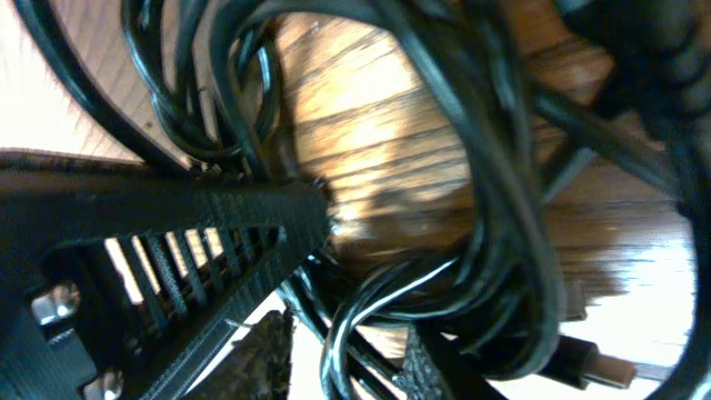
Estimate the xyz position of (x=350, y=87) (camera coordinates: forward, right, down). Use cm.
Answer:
(8.7, 0.0, -2.7)

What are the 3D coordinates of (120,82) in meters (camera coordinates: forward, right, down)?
(0.140, -0.091, -0.045)

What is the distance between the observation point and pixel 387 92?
3.28 inches

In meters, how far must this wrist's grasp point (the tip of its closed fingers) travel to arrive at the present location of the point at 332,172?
0.04

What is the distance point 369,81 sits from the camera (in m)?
0.08

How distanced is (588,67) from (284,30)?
6.7 cm

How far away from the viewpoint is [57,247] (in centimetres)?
6.2

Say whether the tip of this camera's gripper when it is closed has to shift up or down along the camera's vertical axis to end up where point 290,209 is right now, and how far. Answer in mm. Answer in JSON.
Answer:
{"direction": "up", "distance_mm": 32}

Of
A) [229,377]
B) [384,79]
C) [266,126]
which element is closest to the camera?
[229,377]

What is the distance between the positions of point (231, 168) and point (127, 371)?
53mm

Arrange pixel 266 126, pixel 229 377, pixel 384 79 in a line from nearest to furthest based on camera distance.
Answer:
1. pixel 229 377
2. pixel 384 79
3. pixel 266 126

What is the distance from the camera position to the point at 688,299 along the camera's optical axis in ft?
0.23

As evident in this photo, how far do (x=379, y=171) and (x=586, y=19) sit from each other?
5.4cm

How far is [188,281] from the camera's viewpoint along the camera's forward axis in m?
0.08

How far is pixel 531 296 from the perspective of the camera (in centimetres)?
7.1

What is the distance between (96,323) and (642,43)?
0.353ft

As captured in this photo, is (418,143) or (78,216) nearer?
(78,216)

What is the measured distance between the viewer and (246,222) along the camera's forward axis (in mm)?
89

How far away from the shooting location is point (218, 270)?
0.09 meters

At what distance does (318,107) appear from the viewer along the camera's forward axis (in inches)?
3.77

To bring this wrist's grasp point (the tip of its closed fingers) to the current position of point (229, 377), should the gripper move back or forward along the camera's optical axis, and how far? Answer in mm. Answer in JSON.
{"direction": "back", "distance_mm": 35}

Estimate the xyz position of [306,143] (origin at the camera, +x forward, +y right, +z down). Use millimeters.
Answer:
(104, -13, -16)

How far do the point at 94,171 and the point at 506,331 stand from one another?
97mm

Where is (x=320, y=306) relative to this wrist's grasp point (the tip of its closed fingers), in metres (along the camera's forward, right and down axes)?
(0.032, -0.011, 0.003)

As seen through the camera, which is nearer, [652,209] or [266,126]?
[652,209]

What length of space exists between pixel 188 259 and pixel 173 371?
0.02m
